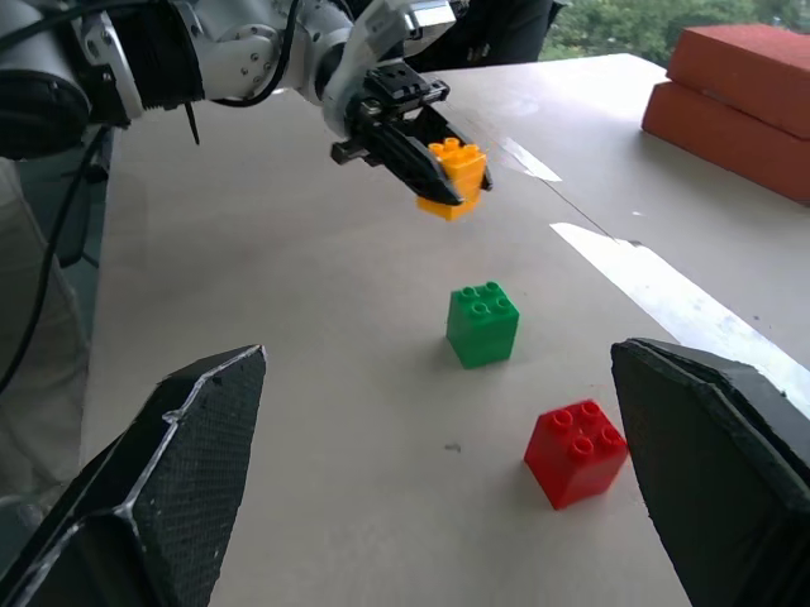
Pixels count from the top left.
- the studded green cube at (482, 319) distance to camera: 27.8 cm
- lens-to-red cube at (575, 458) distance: 21.2 cm
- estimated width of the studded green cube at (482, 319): 4.2 cm
